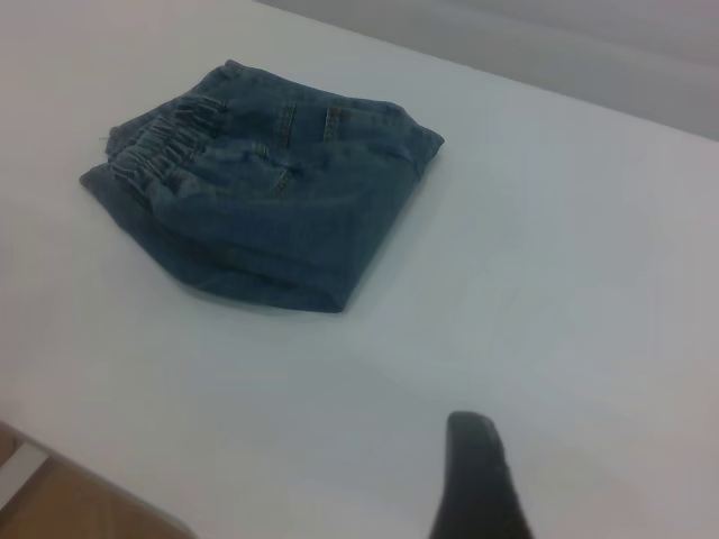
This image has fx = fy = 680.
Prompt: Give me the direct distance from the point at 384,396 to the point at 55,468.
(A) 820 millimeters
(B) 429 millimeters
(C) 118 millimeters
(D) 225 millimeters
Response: (D)

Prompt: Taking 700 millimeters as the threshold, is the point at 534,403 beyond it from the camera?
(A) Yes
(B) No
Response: (B)

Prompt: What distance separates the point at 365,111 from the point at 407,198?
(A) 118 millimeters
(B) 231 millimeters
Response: (A)

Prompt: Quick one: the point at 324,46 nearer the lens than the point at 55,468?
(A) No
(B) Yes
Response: (A)

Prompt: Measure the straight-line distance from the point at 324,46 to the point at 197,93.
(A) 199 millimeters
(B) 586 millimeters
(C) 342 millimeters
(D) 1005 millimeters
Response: (A)

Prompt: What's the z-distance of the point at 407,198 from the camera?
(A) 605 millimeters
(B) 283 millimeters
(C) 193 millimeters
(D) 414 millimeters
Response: (A)

